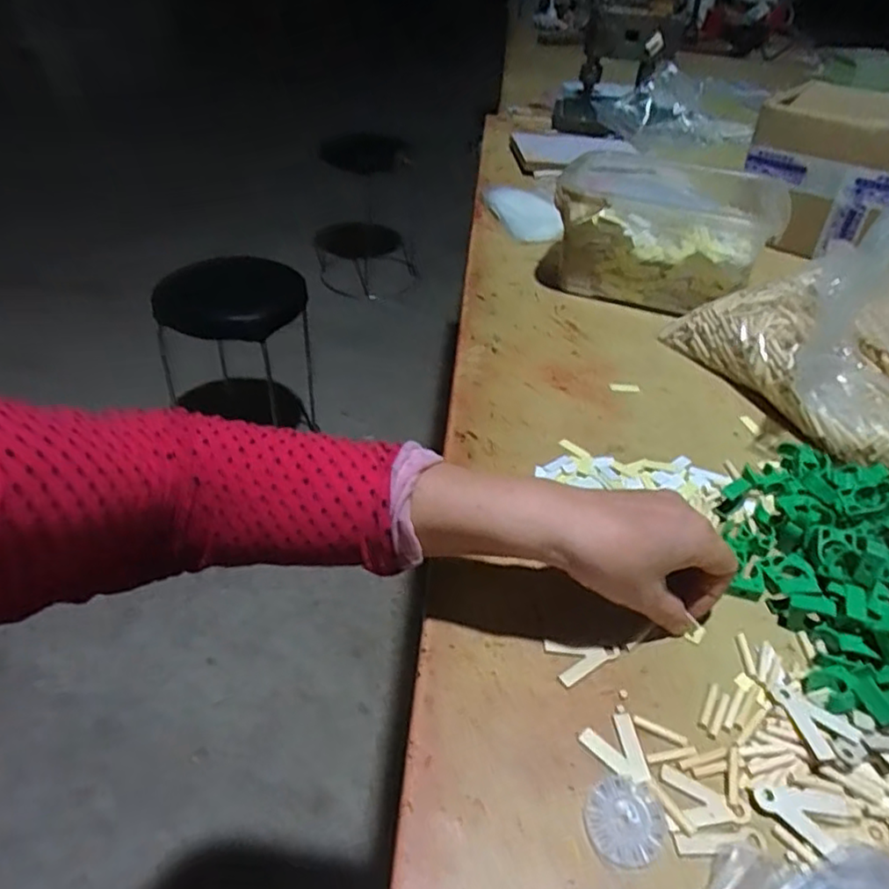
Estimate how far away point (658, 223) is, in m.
0.69
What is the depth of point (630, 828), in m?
0.32
